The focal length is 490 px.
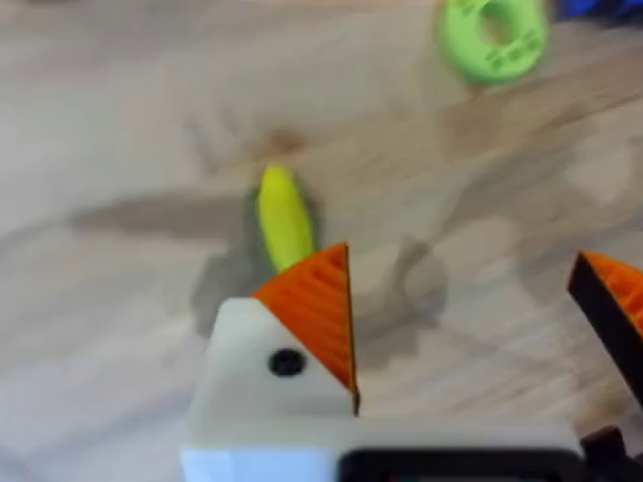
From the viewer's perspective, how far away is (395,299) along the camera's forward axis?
378mm

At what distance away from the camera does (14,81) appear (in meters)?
0.32

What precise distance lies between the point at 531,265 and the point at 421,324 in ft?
0.37

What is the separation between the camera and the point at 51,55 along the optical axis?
1.083 ft

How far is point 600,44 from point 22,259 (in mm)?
498

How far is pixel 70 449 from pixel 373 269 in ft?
0.78

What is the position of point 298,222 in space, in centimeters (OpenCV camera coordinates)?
(-1.5, -1.2, 33.1)

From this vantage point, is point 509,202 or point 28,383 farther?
point 509,202

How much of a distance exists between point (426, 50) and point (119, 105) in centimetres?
23.6

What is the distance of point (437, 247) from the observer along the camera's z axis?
1.272 ft

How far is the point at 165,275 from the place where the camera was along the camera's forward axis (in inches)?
13.36

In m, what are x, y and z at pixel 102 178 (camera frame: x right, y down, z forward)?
(-0.144, -0.041, 0.333)

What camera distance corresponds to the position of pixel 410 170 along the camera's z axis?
0.39 m

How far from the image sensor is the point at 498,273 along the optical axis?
400 millimetres

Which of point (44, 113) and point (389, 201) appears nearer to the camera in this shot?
point (44, 113)

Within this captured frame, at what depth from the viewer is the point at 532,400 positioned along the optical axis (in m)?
0.41

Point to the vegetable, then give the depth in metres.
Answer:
(281, 221), 0.329 metres

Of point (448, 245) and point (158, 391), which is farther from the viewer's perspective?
point (448, 245)
